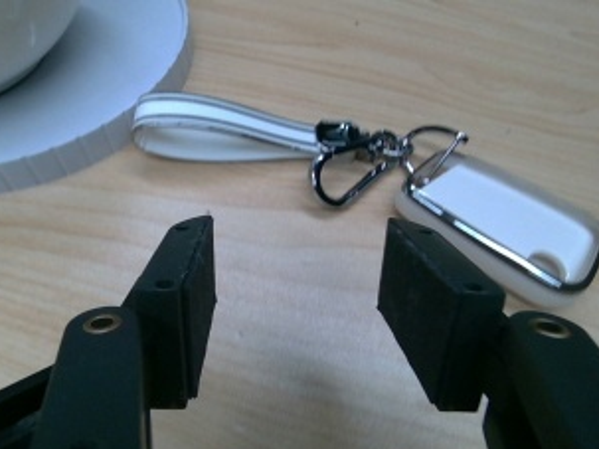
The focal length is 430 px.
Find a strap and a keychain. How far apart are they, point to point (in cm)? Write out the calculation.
Strap: at (190, 127), depth ~ 15.7 cm
Keychain: at (524, 234), depth ~ 14.6 cm
Gap in the image plane ~ 12.3 cm
Depth gap = 15.7 - 14.6 = 1.1 cm
Total distance = sqrt(gap in the image plane**2 + depth gap**2) = sqrt(12.3**2 + 1.1**2) = 12.3 cm
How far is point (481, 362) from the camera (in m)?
0.07
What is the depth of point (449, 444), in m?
0.12
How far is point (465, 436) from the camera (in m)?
0.12
